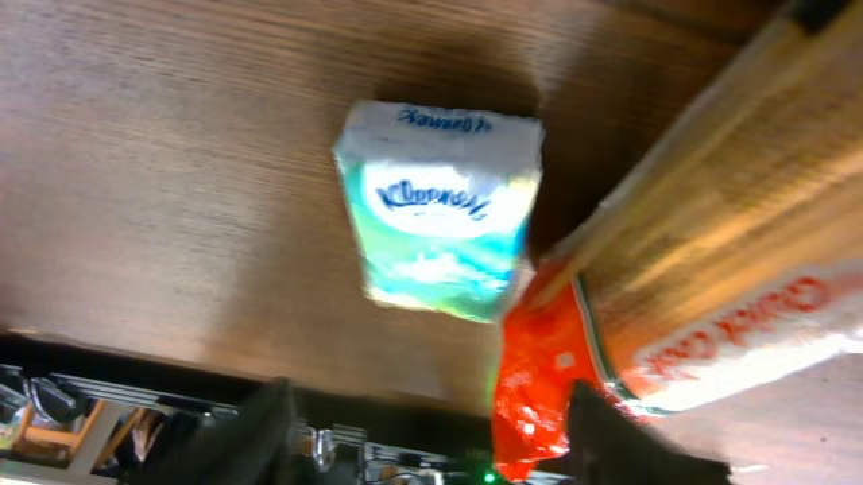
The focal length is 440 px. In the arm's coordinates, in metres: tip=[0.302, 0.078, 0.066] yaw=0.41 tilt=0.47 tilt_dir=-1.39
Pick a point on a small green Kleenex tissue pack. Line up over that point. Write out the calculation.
Small green Kleenex tissue pack: at (438, 209)
Going straight down, the gripper lands at: (447, 237)
Gap right in the picture ≈ -0.002 m
Gap up in the picture ≈ 0.010 m
Picture right, in the arm's axes = (cos(yaw), sin(yaw)) = (cos(0.41), sin(0.41)) = (0.917, 0.399)
Picture up, in the arm's axes = (-sin(yaw), cos(yaw)) = (-0.399, 0.917)
Move = gap right · picture right + gap up · picture up = -0.002 · (0.917, 0.399) + 0.010 · (-0.399, 0.917) = (-0.006, 0.008) m
Target = tip + move = (0.302, 0.078) + (-0.006, 0.008) = (0.296, 0.086) m
Distance to move = √((-0.006)² + 0.008²) = 0.010 m
Lined up already (within 0.02 m)? 0.010 < 0.02, so yes
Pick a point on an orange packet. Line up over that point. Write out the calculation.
Orange packet: at (700, 297)
Going straight down, the gripper lands at: (447, 237)
Gap right in the picture ≈ 0.057 m
Gap up in the picture ≈ 0.014 m (as if seen from straight overhead; perspective puts the point's pixel below the landing spot)
Picture right, in the arm's axes = (cos(yaw), sin(yaw)) = (cos(0.41), sin(0.41)) = (0.917, 0.399)
Picture up, in the arm's axes = (-sin(yaw), cos(yaw)) = (-0.399, 0.917)
Move = gap right · picture right + gap up · picture up = 0.057 · (0.917, 0.399) + 0.014 · (-0.399, 0.917) = (0.047, 0.036) m
Target = tip + move = (0.302, 0.078) + (0.047, 0.036) = (0.349, 0.114) m
Distance to move = √(0.047² + 0.036²) = 0.059 m
Lined up already (within 0.02 m)? 0.059 ≥ 0.02, so no
